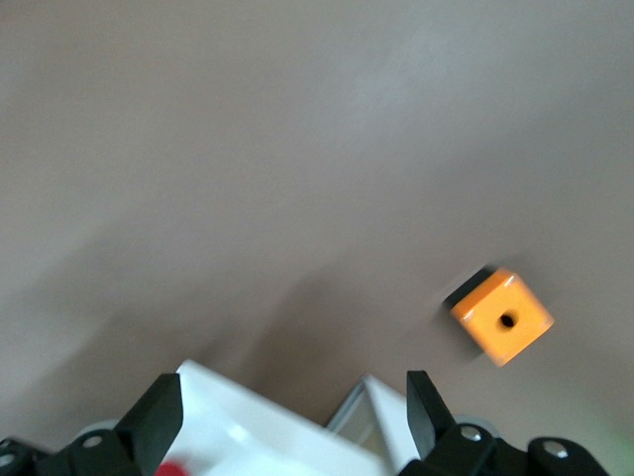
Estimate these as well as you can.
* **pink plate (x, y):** Not in this picture.
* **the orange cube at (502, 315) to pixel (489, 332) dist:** 26 mm.
